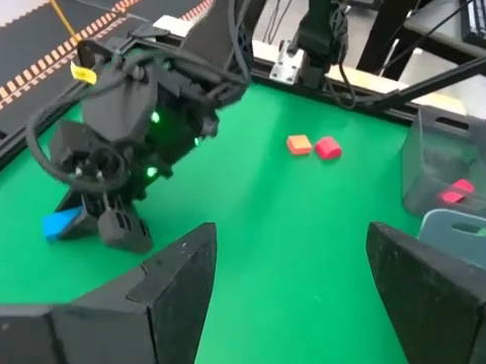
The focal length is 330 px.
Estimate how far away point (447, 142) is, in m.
0.598
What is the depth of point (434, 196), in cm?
46.6
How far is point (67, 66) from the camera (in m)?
2.022
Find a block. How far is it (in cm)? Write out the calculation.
Pixel: (328, 148)
Opposite edges: (319, 140), (336, 157)
Size in the image = sqrt((336 - 319)^2 + (157 - 140)^2) = 24 px
Real size ≈ 4.1 cm
Distance from the camera = focal length * real size / size in the image = 330 * 4.1 / 24 = 56.4 cm
